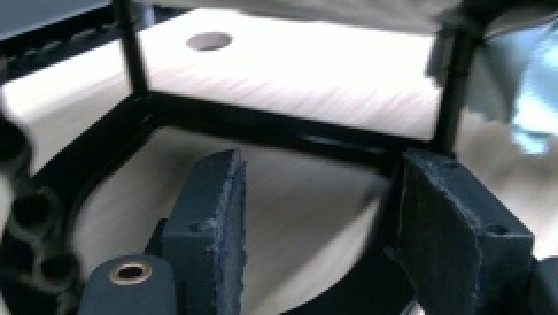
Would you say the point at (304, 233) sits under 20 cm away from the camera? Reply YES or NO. NO
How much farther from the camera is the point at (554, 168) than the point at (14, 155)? approximately 20.5 cm
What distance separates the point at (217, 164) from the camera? approximately 10.2 cm
